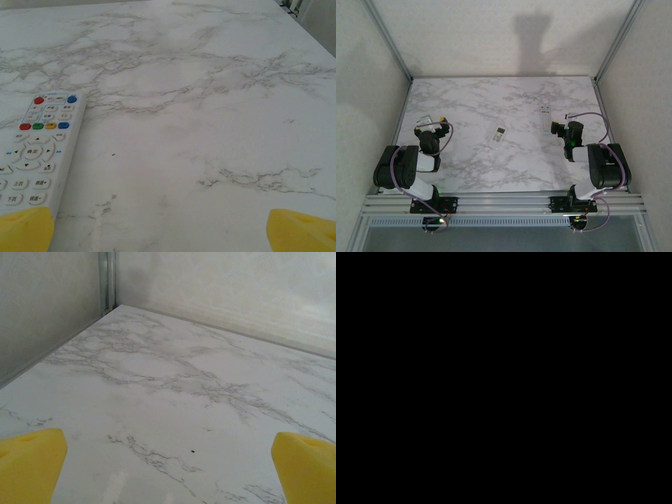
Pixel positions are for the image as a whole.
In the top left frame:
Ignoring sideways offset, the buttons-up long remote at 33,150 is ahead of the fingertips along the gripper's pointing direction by 2.8 in.
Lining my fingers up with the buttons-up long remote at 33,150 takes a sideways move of 3.7 in left.
